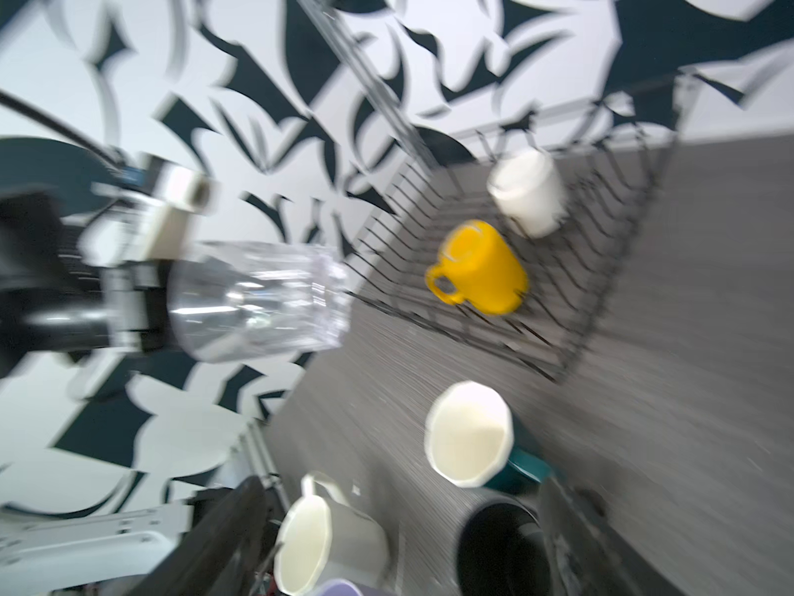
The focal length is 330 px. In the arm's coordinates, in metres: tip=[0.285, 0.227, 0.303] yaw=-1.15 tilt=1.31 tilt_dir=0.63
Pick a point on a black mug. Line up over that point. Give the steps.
Black mug: pixel (501, 553)
Going straight down, the gripper lands at: (637, 593)
Error right in the picture ≈ -0.095 m
Error up in the picture ≈ 0.029 m
Picture right, in the arm's axes = (cos(yaw), sin(yaw)) = (cos(-1.15), sin(-1.15)) = (0.408, -0.913)
Picture up, in the arm's axes = (-sin(yaw), cos(yaw)) = (0.913, 0.408)
Move = error right × picture right + error up × picture up = -0.095 × (0.408, -0.913) + 0.029 × (0.913, 0.408) = (-0.012, 0.099) m
Target = tip + move = (0.285, 0.227) + (-0.012, 0.099) = (0.273, 0.326) m
Length of the move = √((-0.012)² + 0.099²) = 0.100 m
Lined up to begin with (within 0.02 m)? 0.100 ≥ 0.02, so no
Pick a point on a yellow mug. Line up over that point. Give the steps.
Yellow mug: pixel (479, 263)
Going straight down, the gripper lands at: (637, 593)
Error right in the picture ≈ -0.026 m
Error up in the picture ≈ 0.272 m
Picture right, in the arm's axes = (cos(yaw), sin(yaw)) = (cos(-1.15), sin(-1.15)) = (0.408, -0.913)
Picture up, in the arm's axes = (-sin(yaw), cos(yaw)) = (0.913, 0.408)
Move = error right × picture right + error up × picture up = -0.026 × (0.408, -0.913) + 0.272 × (0.913, 0.408) = (0.238, 0.135) m
Target = tip + move = (0.285, 0.227) + (0.238, 0.135) = (0.523, 0.362) m
Length of the move = √(0.238² + 0.135²) = 0.274 m
Lined up to begin with (within 0.02 m)? 0.274 ≥ 0.02, so no
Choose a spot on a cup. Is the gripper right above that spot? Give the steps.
Cup: pixel (482, 448)
Going straight down, the gripper lands at: (637, 593)
Error right in the picture ≈ -0.078 m
Error up in the picture ≈ 0.100 m
Picture right, in the arm's axes = (cos(yaw), sin(yaw)) = (cos(-1.15), sin(-1.15)) = (0.408, -0.913)
Picture up, in the arm's axes = (-sin(yaw), cos(yaw)) = (0.913, 0.408)
Move = error right × picture right + error up × picture up = -0.078 × (0.408, -0.913) + 0.100 × (0.913, 0.408) = (0.059, 0.112) m
Target = tip + move = (0.285, 0.227) + (0.059, 0.112) = (0.344, 0.339) m
Length of the move = √(0.059² + 0.112²) = 0.127 m
Lined up (within 0.02 m)? 0.127 ≥ 0.02, so no
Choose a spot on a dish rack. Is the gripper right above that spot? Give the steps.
Dish rack: pixel (571, 261)
Going straight down, the gripper lands at: (637, 593)
Error right in the picture ≈ 0.061 m (measured in the arm's xy plane; from this camera angle, the point appears left of the landing spot)
Error up in the picture ≈ 0.321 m
Picture right, in the arm's axes = (cos(yaw), sin(yaw)) = (cos(-1.15), sin(-1.15)) = (0.408, -0.913)
Picture up, in the arm's axes = (-sin(yaw), cos(yaw)) = (0.913, 0.408)
Move = error right × picture right + error up × picture up = 0.061 × (0.408, -0.913) + 0.321 × (0.913, 0.408) = (0.318, 0.075) m
Target = tip + move = (0.285, 0.227) + (0.318, 0.075) = (0.603, 0.302) m
Length of the move = √(0.318² + 0.075²) = 0.327 m
Lined up (within 0.02 m)? 0.327 ≥ 0.02, so no
